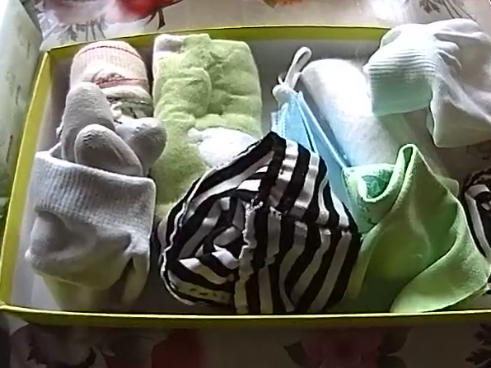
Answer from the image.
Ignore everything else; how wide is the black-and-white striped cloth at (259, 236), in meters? 0.076
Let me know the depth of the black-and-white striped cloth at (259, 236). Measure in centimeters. 19.3
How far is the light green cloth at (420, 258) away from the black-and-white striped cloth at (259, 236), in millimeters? 73
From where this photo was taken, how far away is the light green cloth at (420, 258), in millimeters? 201
